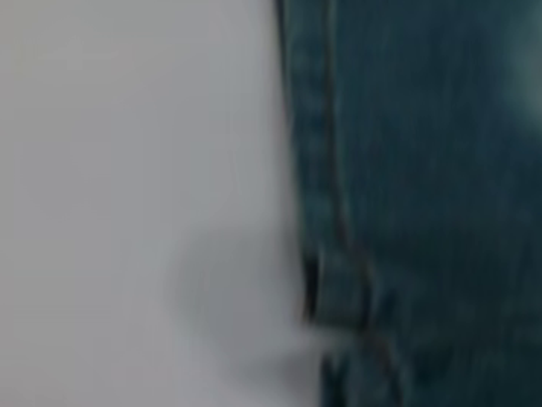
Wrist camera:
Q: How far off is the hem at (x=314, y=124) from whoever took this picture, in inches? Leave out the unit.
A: 12.9
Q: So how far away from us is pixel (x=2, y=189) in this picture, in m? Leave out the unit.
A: 0.321
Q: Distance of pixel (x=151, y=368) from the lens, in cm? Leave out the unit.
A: 28.8
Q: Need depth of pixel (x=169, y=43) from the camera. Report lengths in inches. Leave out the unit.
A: 13.5
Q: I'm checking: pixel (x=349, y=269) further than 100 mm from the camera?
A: Yes.
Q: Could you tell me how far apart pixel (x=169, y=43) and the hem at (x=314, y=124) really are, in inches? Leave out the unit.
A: 2.5
